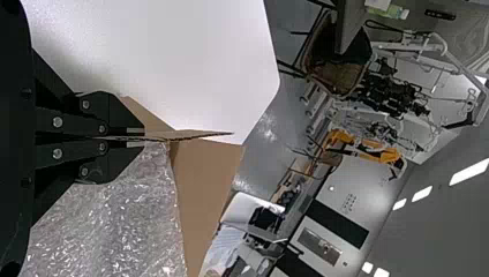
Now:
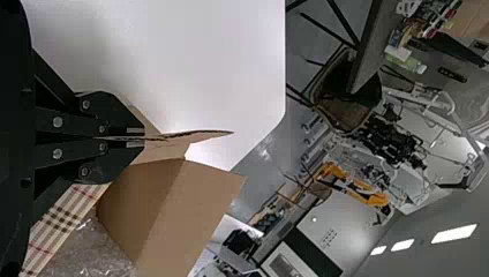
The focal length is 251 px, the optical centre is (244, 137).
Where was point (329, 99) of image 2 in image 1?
[321, 66]
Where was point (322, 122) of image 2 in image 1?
[319, 91]
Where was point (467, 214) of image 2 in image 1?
[479, 149]
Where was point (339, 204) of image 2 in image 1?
[353, 169]
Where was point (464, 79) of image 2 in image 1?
[452, 16]
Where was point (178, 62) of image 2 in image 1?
[176, 52]
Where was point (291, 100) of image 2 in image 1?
[284, 76]
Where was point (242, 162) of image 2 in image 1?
[250, 146]
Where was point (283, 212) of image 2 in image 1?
[299, 187]
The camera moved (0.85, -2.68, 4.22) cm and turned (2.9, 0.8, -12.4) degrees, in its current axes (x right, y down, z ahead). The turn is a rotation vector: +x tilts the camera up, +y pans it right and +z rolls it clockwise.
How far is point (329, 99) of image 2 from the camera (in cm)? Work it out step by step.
In image 1: (321, 66)
Lens distortion: small
Corrected for the turn = (321, 66) rotated by (-2.9, -0.8, 12.4) degrees = (328, 97)
Parallax in y = 97 − 99 = -2 px, too small to triangulate
Depth by eye ≈ 194.8 cm
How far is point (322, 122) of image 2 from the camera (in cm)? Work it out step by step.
In image 1: (319, 91)
Lens distortion: small
Corrected for the turn = (319, 91) rotated by (-2.9, -0.8, 12.4) degrees = (321, 121)
Parallax in x = 321 − 322 = -1 px, too small to triangulate
Depth by eye ≈ 381.3 cm
